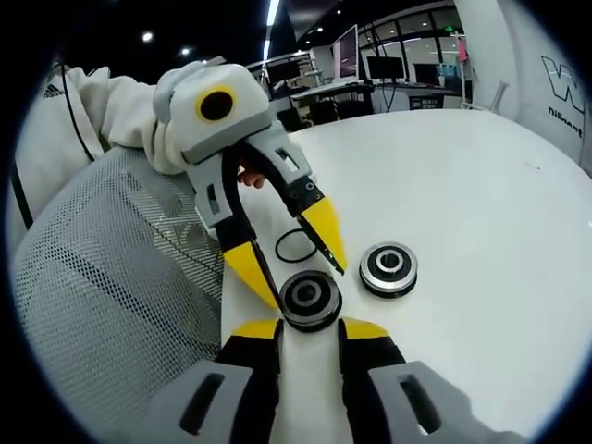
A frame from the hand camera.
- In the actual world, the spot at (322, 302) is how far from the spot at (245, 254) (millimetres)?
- 56 mm
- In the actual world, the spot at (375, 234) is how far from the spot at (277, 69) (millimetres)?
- 3849 mm
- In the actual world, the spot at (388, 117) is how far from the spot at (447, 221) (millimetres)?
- 471 mm
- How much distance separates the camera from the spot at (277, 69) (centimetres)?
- 268.0 cm
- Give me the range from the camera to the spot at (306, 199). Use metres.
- 0.126 m
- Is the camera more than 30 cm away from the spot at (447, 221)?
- no
